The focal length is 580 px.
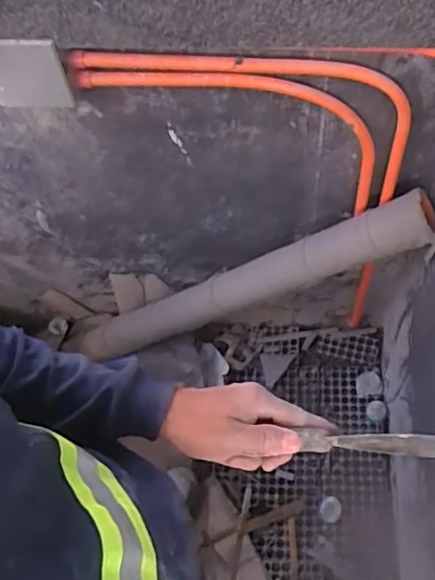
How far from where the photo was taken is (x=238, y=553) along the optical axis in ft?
4.647

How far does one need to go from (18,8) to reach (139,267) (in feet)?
2.704

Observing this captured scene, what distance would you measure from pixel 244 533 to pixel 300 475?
206 millimetres

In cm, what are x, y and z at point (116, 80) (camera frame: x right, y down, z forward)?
(-15.5, -32.0, 87.8)

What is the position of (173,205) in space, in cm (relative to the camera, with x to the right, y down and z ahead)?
(-9.3, -18.1, 123.2)

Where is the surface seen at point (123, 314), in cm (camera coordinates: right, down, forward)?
(-26.2, 6.7, 165.6)

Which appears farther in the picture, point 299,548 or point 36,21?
point 299,548

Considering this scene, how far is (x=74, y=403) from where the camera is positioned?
0.491 metres

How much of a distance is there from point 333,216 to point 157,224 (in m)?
0.388

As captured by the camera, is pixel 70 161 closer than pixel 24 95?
No

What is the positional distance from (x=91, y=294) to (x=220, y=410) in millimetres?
1164

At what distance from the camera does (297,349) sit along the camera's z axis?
1.706 m

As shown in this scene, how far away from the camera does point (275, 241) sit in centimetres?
130.3

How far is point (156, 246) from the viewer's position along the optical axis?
4.532ft

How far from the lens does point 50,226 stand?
1.305 meters

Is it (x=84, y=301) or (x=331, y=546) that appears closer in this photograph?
(x=331, y=546)

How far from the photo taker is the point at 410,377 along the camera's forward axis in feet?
4.319

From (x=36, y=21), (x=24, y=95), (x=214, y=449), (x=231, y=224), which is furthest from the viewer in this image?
(x=231, y=224)

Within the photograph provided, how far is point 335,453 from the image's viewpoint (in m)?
1.561

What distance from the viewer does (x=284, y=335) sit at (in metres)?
1.716

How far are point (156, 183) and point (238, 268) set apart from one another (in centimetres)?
30.0

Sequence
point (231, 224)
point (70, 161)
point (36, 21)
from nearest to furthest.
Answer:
point (36, 21) < point (70, 161) < point (231, 224)

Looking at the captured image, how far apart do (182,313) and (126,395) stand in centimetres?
99.2
